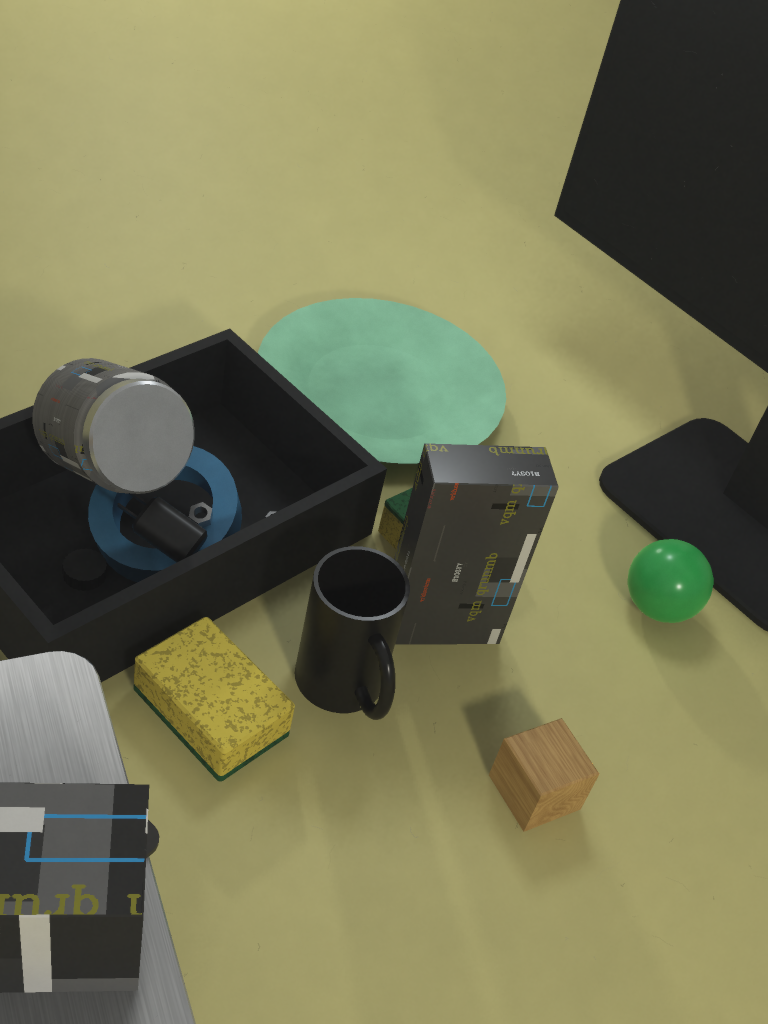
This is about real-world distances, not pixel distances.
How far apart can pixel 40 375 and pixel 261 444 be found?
0.20 m

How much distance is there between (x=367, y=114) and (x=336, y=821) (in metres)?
0.96

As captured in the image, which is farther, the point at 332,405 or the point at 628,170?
the point at 332,405

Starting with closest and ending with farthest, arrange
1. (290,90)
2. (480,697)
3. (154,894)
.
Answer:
(154,894) → (480,697) → (290,90)

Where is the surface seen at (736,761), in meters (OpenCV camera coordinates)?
(0.261, 0.185, 0.940)

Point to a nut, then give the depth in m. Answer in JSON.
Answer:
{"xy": [198, 509], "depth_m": 0.946}

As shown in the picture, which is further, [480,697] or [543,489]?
[480,697]

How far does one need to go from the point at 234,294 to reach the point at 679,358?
0.45m

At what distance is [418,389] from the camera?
1.17 metres

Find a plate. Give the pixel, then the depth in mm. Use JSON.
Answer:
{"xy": [389, 374], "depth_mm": 1179}

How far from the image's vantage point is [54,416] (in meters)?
0.90

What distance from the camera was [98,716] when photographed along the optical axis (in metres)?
0.70

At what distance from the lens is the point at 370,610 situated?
0.92m

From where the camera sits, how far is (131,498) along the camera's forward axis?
0.99 meters

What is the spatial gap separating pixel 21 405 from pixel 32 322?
11.3 centimetres

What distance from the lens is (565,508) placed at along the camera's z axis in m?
1.10

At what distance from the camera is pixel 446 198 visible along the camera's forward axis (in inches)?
55.83

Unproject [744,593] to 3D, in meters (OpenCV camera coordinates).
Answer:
(0.298, 0.067, 1.049)

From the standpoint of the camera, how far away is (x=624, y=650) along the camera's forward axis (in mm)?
997
